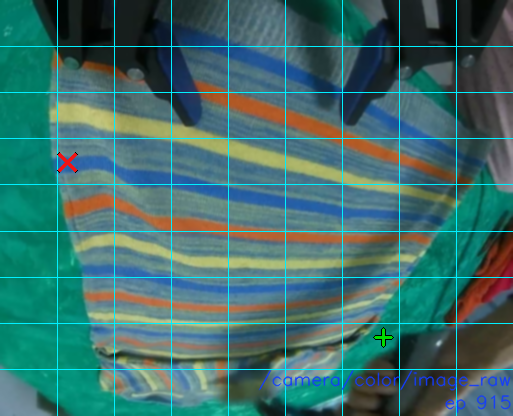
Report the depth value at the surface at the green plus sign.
about 42.4 cm
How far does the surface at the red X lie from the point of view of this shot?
about 10.1 cm
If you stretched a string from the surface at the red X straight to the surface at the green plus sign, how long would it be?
about 59.4 cm
